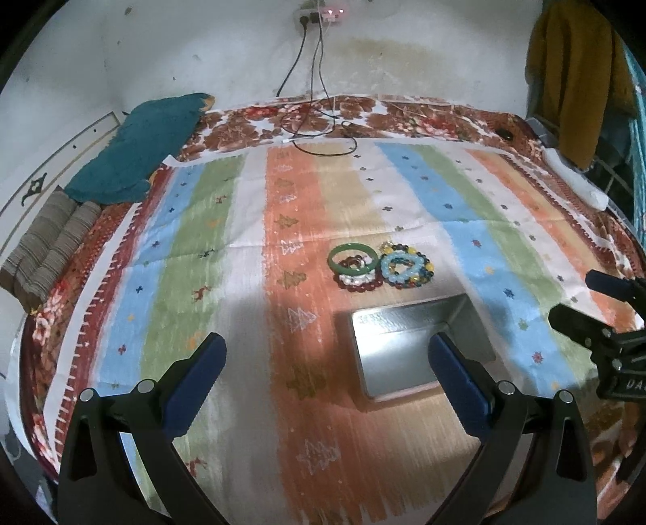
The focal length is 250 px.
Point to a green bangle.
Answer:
(353,259)

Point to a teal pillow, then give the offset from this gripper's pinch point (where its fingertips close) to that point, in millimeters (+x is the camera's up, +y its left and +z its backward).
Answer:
(141, 153), offset (380, 567, -412)

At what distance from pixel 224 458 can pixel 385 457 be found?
0.164m

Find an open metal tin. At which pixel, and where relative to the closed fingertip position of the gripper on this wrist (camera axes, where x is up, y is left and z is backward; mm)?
(419,349), offset (-65, -112, -144)

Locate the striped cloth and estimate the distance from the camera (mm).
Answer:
(201, 250), 387 mm

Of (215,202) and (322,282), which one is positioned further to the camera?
(215,202)

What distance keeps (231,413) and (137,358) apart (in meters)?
0.164

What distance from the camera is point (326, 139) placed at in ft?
2.229

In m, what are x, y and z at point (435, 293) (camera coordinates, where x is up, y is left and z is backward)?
(-0.039, -0.157, -0.334)

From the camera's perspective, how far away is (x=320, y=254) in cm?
38.1

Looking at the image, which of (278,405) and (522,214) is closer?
(278,405)

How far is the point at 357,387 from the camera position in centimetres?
24.5

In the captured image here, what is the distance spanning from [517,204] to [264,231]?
623 millimetres

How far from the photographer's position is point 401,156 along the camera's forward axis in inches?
24.29

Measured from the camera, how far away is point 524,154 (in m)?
0.751

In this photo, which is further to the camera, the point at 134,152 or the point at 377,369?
the point at 134,152

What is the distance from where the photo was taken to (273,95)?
83.1cm

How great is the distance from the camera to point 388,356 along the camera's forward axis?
0.885 feet

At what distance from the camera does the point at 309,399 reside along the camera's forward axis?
0.769 feet

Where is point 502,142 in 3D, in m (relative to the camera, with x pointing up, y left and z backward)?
(0.536, -0.756, -0.776)

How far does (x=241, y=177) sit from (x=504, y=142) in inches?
41.67
